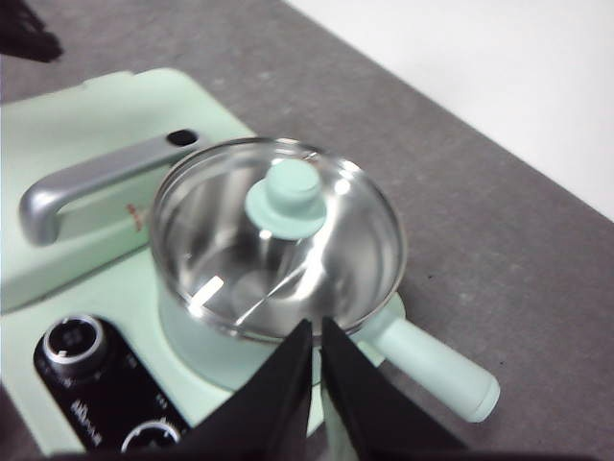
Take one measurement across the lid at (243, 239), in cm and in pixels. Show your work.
Real size: about 15.4 cm
Edge pixels: (151, 239), (404, 239)
Size in the image = 404 - 151 = 253 px
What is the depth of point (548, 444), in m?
0.368
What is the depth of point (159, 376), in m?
0.282
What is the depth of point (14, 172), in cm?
31.6
